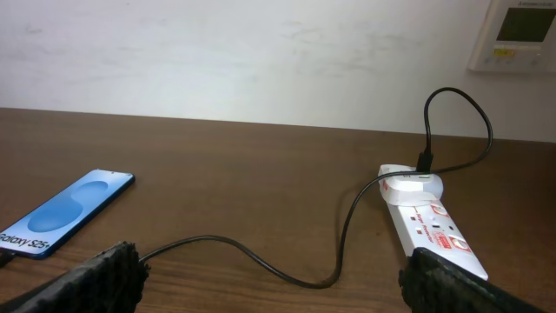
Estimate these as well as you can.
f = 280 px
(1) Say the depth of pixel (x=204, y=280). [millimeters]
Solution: ~279 mm.
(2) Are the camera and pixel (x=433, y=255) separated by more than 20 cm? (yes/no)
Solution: No.
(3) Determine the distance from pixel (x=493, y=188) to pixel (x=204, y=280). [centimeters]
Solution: ~45.2 cm.
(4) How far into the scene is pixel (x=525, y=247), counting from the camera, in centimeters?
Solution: ~33.5 cm.
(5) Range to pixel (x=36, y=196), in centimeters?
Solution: ~38.2 cm.
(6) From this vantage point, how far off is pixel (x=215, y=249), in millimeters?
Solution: ~314 mm.
